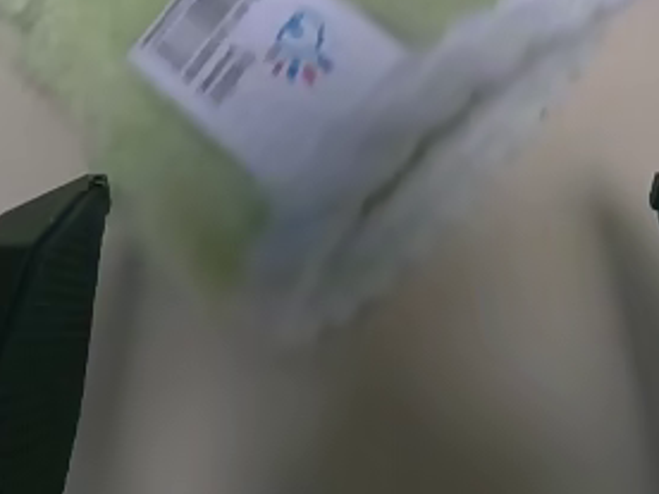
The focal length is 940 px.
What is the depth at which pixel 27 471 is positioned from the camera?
9.5 centimetres

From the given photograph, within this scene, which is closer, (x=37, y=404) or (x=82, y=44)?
(x=37, y=404)

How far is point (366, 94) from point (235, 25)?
0.030 meters

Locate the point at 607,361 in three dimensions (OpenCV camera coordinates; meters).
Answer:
(0.045, 0.018, 0.157)

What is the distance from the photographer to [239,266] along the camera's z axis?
16.7 cm

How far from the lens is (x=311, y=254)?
162 millimetres

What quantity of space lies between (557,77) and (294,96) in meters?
0.048

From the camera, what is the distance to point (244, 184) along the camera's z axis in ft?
0.545

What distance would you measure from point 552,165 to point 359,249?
3.8 centimetres

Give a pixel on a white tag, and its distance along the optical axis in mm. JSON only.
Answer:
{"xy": [259, 22], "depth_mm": 172}

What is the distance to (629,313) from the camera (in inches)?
6.24

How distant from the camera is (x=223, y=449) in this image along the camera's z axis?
160 millimetres

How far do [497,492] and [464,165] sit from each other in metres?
0.054

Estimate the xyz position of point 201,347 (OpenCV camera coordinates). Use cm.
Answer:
(-2.2, 1.7, 16.6)

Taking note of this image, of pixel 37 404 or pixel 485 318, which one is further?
pixel 485 318

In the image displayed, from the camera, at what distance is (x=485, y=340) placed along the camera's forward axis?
160mm

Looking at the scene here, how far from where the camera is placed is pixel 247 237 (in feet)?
0.544

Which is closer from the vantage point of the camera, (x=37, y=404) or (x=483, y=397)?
(x=37, y=404)
